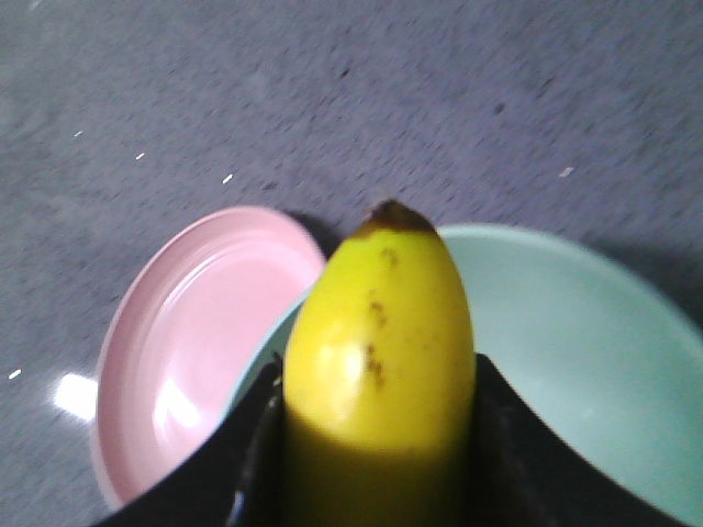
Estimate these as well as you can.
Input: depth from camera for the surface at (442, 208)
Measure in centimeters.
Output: about 33cm
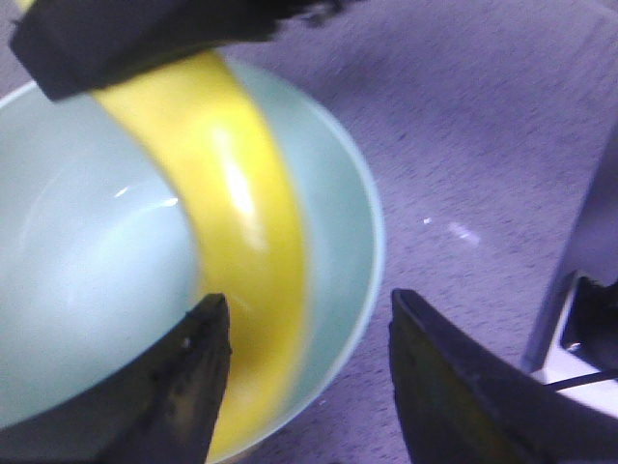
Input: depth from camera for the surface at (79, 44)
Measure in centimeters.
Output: about 12cm
